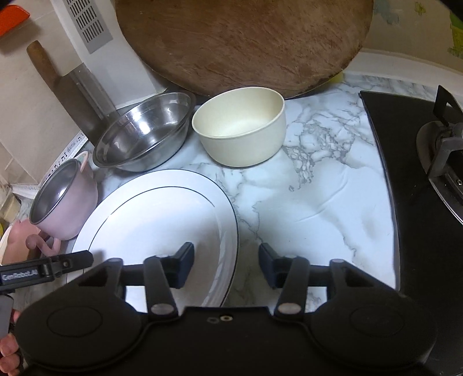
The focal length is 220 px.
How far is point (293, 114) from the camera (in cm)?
29.7
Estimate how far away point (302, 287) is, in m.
0.070
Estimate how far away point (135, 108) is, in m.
0.345
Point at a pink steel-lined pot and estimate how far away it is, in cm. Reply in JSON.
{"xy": [66, 199], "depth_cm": 22.3}
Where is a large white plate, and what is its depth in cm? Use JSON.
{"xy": [163, 209], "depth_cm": 23.5}
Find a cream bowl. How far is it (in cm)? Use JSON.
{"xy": [240, 125], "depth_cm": 29.5}
